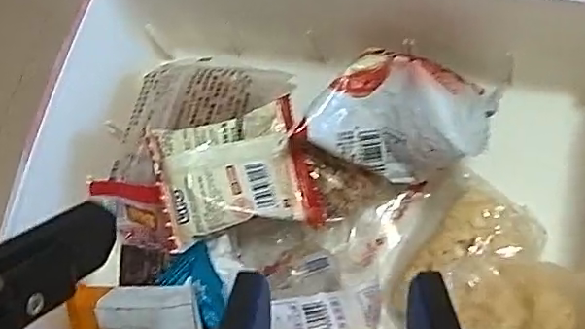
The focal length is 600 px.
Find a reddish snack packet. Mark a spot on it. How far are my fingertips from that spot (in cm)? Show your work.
Where the fingertips would meet: pixel (341, 297), depth: about 12.9 cm
Reddish snack packet: pixel (395, 116), depth: about 30.5 cm
Forward = object depth - fingertip depth = 30.5 - 12.9 = 17.6 cm
Right of the fingertips: about 2.9 cm
Down from the fingertips: about -4.6 cm
Total distance = sqrt(forward^2 + right^2 + down^2) = sqrt(17.6^2 + 2.9^2 + (-4.6)^2) = 18.4 cm
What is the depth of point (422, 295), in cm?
11.7
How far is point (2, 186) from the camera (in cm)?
122.6
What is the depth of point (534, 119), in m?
0.340
